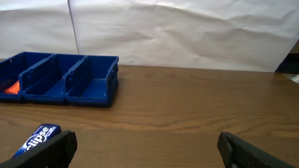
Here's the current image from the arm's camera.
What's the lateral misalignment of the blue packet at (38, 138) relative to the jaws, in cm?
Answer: left by 19.3 centimetres
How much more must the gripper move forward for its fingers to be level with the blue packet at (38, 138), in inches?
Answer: 3.3 inches
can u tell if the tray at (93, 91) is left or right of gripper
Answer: left
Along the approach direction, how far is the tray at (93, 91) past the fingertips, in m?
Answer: 0.269 metres
